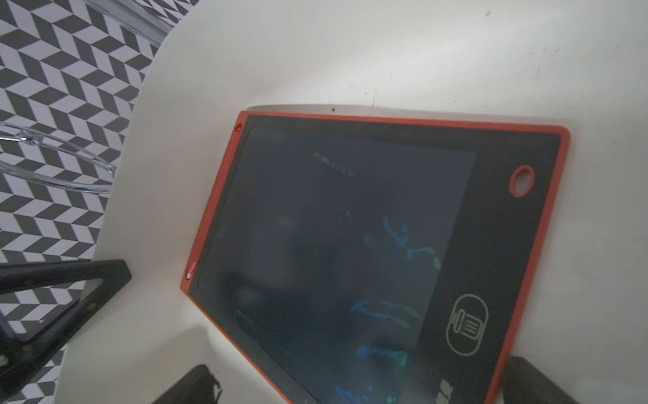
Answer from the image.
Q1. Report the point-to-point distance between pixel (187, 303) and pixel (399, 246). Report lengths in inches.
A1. Estimated: 7.6 inches.

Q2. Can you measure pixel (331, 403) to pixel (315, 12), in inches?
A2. Straight line: 7.0 inches.

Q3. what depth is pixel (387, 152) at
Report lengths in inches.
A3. Somewhere near 5.7 inches.

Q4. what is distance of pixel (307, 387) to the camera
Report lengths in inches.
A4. Pixel (307, 387) sits about 5.8 inches away.

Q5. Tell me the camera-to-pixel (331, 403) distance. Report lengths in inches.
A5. Maybe 5.4 inches.

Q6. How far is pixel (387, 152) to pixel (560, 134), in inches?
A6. Estimated: 2.7 inches.

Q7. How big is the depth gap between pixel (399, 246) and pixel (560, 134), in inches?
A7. 1.2 inches farther.

